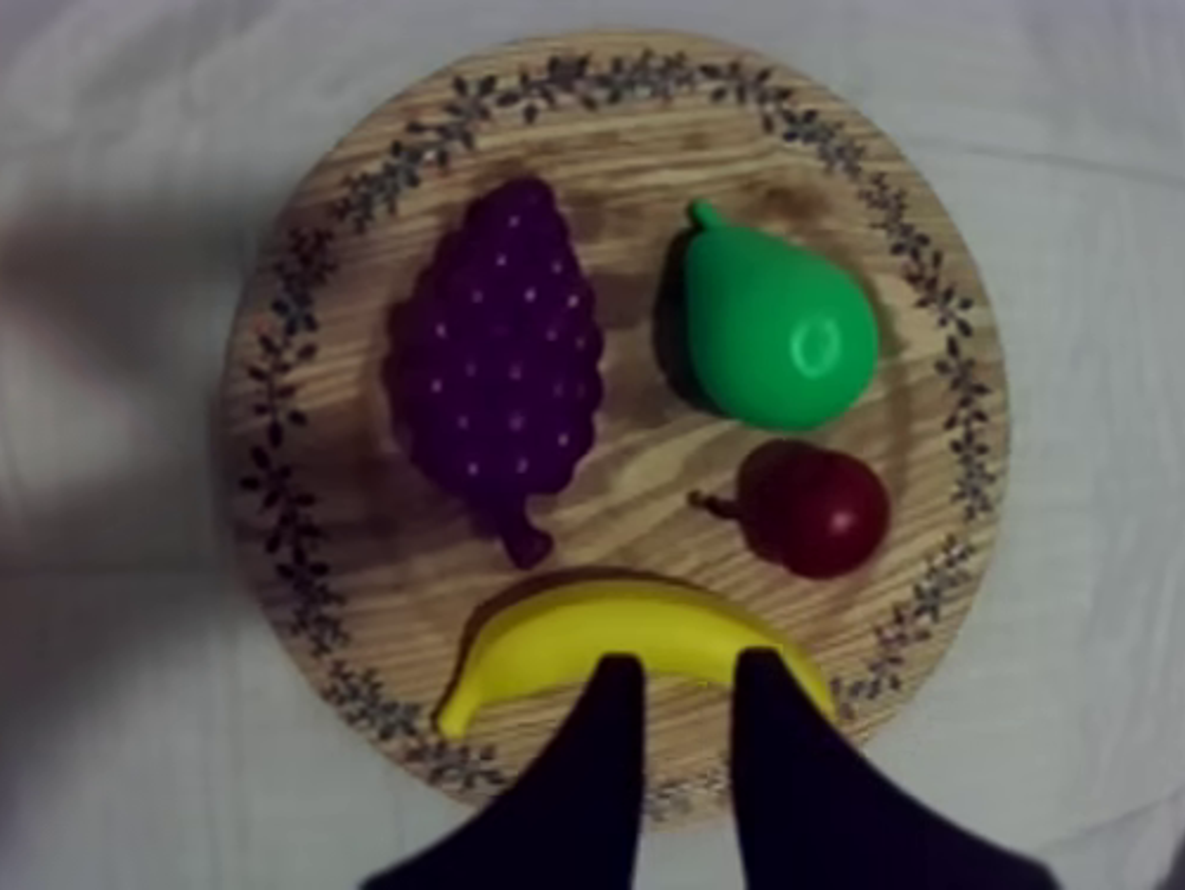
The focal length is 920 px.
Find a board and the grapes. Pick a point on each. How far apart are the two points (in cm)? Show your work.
Board: pixel (632, 510), depth ≈ 36.7 cm
Grapes: pixel (495, 358), depth ≈ 30.8 cm
Gap in the image plane ≈ 7.1 cm
Depth gap = 36.7 - 30.8 = 5.9 cm
Distance = √(gap in the image plane² + depth gap²) = √(7.1² + 5.9²) = 9.2 cm
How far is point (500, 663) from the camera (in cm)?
33.7
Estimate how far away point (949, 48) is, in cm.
40.7
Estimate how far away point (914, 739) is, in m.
0.402
